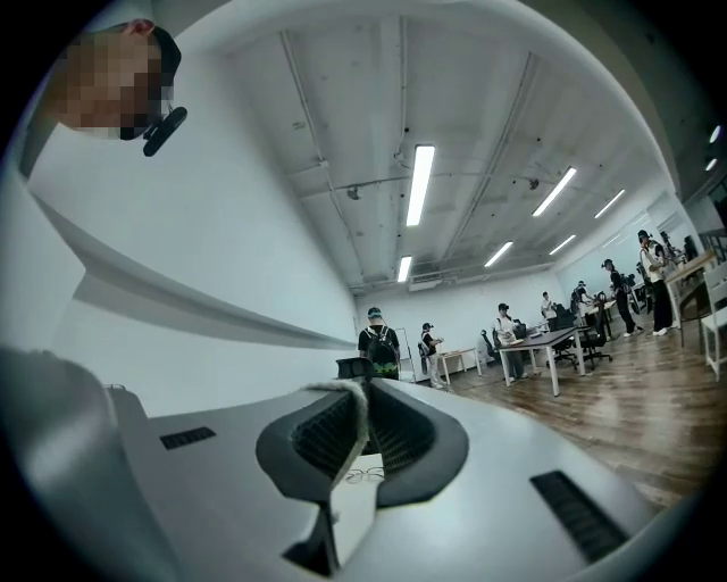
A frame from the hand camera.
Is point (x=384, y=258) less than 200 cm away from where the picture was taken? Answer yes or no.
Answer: No
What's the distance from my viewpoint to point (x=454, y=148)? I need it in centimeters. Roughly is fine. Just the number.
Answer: 164
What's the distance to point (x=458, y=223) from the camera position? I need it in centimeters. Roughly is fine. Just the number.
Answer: 309
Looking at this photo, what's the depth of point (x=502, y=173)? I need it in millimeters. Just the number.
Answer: 1981
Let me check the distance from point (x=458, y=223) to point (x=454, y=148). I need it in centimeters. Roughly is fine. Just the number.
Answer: 167
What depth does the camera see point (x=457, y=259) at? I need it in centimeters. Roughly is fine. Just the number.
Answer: 451
